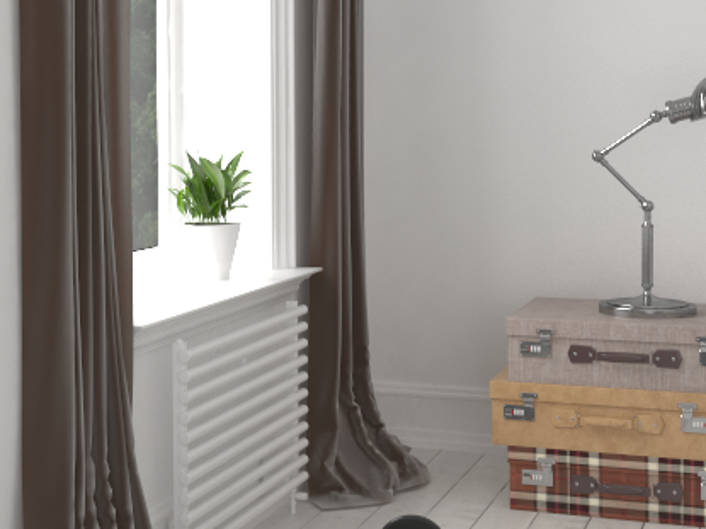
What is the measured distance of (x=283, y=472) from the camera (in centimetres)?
417

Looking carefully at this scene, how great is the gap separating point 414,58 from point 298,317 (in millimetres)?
1068

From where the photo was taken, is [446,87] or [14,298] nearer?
[14,298]

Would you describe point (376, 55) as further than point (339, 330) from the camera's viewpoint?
Yes

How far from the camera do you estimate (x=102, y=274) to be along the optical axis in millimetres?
3080

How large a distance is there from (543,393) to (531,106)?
109 cm

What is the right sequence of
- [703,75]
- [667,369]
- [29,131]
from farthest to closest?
[703,75]
[667,369]
[29,131]

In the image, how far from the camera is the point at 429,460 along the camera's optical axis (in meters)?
5.06

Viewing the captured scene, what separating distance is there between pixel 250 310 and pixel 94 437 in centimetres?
111

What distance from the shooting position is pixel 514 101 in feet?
16.6

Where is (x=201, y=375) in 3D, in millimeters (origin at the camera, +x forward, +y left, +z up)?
(3559, 356, -260)

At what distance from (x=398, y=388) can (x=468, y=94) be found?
103 cm

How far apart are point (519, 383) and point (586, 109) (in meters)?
1.06

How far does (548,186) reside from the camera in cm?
505

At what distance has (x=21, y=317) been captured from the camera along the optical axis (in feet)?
9.59

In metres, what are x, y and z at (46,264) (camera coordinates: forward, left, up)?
(2.90, 0.59, 0.00)

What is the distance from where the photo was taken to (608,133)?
16.3ft

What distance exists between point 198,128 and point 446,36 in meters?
1.05

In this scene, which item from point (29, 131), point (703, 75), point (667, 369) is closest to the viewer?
point (29, 131)

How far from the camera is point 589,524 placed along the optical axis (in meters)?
4.32

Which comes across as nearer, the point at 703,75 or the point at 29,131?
the point at 29,131

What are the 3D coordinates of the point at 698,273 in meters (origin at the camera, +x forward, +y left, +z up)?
(4.95, -1.08, -0.02)

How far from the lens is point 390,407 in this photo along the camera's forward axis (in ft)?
17.3
